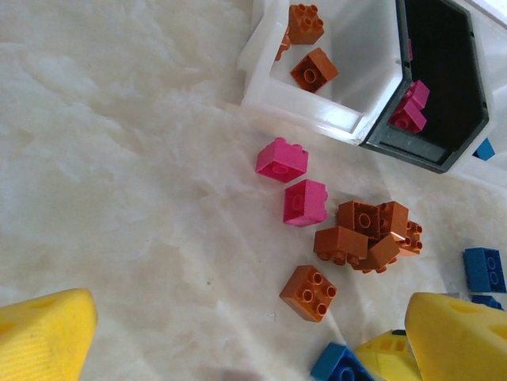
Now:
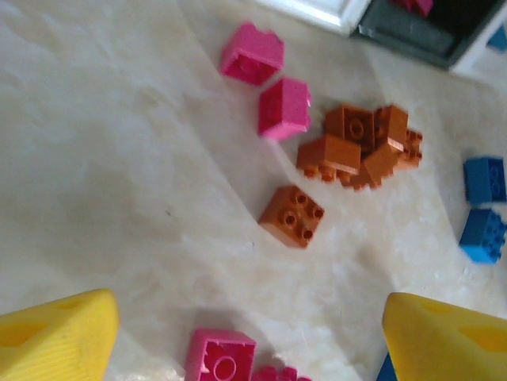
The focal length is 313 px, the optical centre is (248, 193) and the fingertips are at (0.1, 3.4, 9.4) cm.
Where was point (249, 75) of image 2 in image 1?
[279, 174]
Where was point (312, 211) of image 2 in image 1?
[326, 289]
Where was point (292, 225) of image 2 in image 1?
[309, 300]
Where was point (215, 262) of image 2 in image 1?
[243, 328]
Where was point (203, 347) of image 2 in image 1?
out of view
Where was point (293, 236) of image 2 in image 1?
[309, 310]
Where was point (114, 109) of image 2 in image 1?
[176, 197]
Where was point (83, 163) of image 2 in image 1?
[150, 238]
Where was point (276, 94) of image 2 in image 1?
[300, 191]
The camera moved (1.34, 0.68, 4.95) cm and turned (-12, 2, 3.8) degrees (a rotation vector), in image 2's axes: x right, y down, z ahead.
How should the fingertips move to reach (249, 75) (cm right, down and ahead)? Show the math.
Match in image 1: (279, 174)
Lens distortion: small
Corrected for the turn = (279, 174) rotated by (12, -2, -3.8) degrees = (265, 105)
Shift in y = 105 - 75 = 30 px
Pixels from centre = 105 - 193 = -88 px
Depth = (focal length * move down - pixels from centre * move ahead) / shift = (313 * 0.68 - (-88) * 4.95) / 30 = (212.84 - (-435.6)) / 30 = 648.44 / 30 = 21.6 cm
Right of the camera = (x - centre x) * depth / focal length = (249 - 248) * 21.6 / 313 = 0.1 cm
Down from the camera = (y - centre y) * depth / focal length = (75 - 193) * 21.6 / 313 = -8.1 cm
From the fingertips = (right, down, depth) - fingertips = (0.1, -8.1, 21.6) - (0.1, 3.4, 9.4) = (0.0, -11.5, 12.2) cm
Is that point where the fingertips would close? no
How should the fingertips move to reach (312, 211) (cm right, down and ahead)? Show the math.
Match in image 1: (326, 289)
Lens distortion: small
Corrected for the turn = (326, 289) rotated by (12, -2, -3.8) degrees = (315, 216)
Shift in y = 216 - 211 = 5 px, too small to triangulate
Depth by eye ≈ 20.3 cm
Right of the camera = (x - centre x) * depth / focal length = (312 - 248) * 20.3 / 313 = 4.2 cm
Down from the camera = (y - centre y) * depth / focal length = (211 - 193) * 20.3 / 313 = 1.2 cm
From the fingertips = (right, down, depth) - fingertips = (4.2, 1.2, 20.3) - (0.1, 3.4, 9.4) = (4.1, -2.2, 10.9) cm
Is that point where the fingertips would close? no
